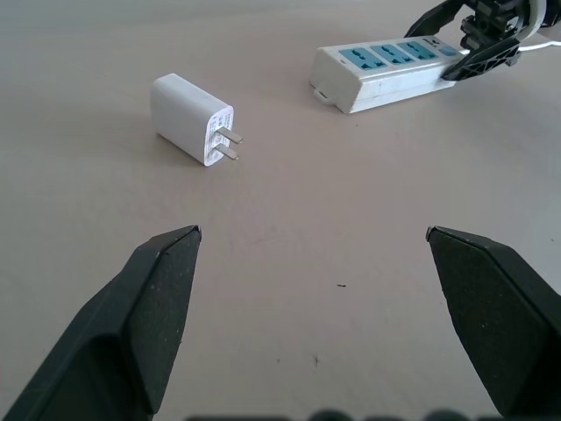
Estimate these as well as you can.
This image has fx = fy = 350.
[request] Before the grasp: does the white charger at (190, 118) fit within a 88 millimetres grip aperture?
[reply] Yes.
